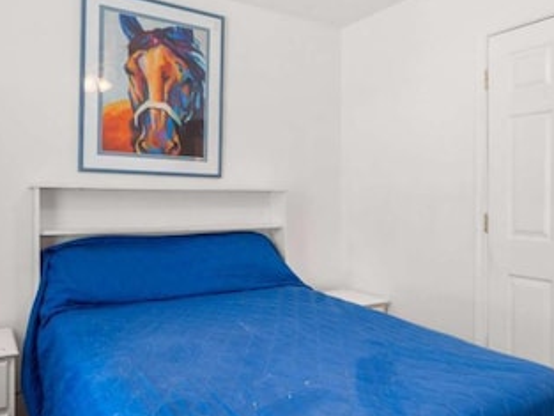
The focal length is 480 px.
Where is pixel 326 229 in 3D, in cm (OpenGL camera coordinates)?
(35, -15, -348)

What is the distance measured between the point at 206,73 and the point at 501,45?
1645 mm

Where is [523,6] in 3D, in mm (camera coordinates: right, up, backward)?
(1214, 999, -2356)

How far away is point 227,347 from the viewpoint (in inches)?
68.1

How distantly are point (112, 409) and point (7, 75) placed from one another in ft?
6.04

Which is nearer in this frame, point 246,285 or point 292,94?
point 246,285

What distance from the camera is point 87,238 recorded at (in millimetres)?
2526

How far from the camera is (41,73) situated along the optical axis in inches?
96.3

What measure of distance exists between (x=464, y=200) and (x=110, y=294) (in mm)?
1910

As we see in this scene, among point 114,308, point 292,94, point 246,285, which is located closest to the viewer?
point 114,308

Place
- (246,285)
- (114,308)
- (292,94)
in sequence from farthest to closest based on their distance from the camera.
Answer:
(292,94)
(246,285)
(114,308)

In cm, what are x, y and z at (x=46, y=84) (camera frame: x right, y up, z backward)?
(-118, 64, -246)

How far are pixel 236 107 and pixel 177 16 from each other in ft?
2.08

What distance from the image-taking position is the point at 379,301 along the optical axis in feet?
10.1

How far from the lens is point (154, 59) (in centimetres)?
273

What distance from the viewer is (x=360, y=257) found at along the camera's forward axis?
340 cm

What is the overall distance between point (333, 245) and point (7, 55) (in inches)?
91.2

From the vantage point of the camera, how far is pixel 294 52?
10.8 feet

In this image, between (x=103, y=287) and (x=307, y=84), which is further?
(x=307, y=84)

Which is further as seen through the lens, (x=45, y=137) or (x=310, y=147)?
(x=310, y=147)

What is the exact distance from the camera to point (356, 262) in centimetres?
343

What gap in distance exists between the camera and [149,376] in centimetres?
146

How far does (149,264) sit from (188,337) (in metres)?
0.77
